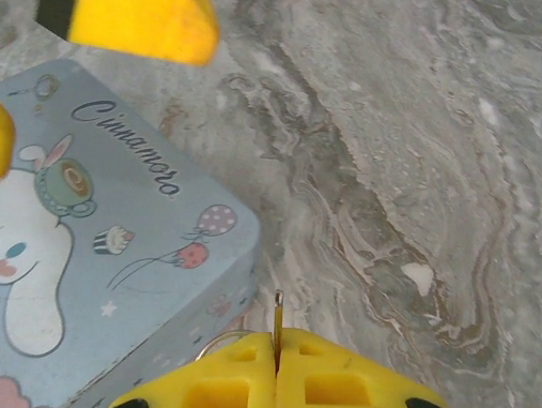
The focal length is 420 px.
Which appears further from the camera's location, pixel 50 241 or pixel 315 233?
pixel 315 233

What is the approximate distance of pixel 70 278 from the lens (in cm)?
16.4

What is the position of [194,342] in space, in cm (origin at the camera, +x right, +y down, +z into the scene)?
(-3.6, 6.5, 19.8)

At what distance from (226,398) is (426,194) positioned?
9.95 inches

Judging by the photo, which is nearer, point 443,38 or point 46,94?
point 46,94

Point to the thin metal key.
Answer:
(279, 314)

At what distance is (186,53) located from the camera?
0.503 ft

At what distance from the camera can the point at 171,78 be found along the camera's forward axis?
0.353 m

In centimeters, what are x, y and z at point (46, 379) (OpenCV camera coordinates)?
(-7.7, 6.0, 14.3)

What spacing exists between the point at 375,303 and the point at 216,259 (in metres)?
0.117

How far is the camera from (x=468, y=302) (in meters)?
0.248

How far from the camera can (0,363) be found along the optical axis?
145 mm

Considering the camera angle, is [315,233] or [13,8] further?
[13,8]

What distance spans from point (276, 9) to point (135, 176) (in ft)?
1.006

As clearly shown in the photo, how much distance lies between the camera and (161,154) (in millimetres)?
202

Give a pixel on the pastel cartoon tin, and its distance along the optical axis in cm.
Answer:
(89, 228), 17.7 cm

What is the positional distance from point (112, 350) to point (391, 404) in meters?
0.117

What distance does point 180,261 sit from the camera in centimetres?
17.0

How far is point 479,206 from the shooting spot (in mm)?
290
